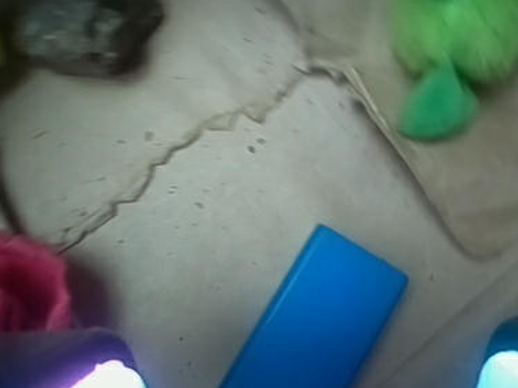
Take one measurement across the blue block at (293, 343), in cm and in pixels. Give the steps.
Actual size ≈ 3.0 cm
Endpoints: (260, 323), (353, 379)
Size in pixels = √((353 − 260)² + (379 − 323)²) = 109 px
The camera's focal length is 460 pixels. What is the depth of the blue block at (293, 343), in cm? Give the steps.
Depth = focal length × actual size / size in pixels = 460 × 3.0 / 109 = 12.7 cm
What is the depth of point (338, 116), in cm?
14.6
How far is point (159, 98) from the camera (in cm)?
14.7
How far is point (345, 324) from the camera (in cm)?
12.7
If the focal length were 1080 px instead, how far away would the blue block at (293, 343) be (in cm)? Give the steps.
Depth = focal length × actual size / size in pixels = 1080 × 3.0 / 109 = 29.7 cm
